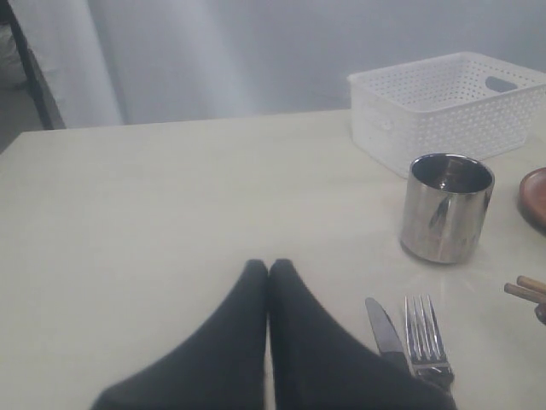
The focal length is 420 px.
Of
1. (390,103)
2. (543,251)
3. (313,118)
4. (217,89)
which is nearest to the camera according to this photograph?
(543,251)

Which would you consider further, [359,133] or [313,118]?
[313,118]

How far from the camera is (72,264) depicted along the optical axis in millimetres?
413

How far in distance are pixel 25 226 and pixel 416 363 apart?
1.373 feet

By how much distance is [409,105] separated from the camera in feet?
2.035

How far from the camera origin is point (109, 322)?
0.351 m

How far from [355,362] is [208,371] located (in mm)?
23

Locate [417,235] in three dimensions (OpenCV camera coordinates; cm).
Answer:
(13.2, 4.4, 38.1)

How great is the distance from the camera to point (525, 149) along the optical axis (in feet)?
1.801

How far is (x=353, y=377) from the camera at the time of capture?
61 millimetres

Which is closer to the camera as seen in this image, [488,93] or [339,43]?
[488,93]

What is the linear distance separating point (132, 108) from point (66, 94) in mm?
116

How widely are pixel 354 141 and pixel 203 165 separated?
214mm

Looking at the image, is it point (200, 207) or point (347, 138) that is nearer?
point (200, 207)

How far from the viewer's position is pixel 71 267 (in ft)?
1.344

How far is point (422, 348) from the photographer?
306 mm

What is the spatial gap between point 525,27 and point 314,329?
0.865 meters

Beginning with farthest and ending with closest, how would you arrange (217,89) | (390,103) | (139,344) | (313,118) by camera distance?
(217,89) > (313,118) > (390,103) > (139,344)

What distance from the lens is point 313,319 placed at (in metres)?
0.083

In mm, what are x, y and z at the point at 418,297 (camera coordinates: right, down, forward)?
(122, 93, 351)

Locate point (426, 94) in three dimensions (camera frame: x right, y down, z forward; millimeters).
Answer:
(230, -136, 628)

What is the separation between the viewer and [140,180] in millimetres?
540

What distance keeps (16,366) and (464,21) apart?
0.803 m
